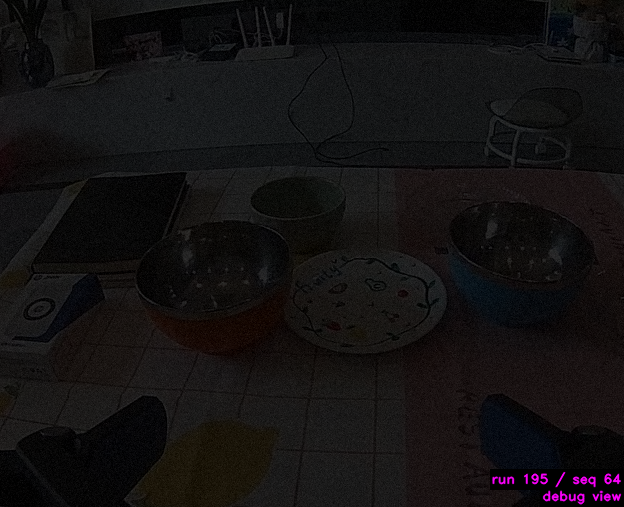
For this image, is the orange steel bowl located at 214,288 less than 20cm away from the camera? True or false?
false
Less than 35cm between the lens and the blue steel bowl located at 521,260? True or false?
false
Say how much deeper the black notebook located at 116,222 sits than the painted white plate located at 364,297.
Depth difference is 10.3cm.
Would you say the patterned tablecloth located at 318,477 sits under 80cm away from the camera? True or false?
true
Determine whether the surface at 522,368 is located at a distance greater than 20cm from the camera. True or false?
true
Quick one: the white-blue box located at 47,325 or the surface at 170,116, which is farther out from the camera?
Looks like the surface at 170,116.
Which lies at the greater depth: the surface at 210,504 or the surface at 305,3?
My answer is the surface at 305,3.
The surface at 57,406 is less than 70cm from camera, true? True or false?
true
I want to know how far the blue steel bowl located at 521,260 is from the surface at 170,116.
Best guess: 156.2cm.
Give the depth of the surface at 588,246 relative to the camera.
It's roughly 40.7cm from the lens.
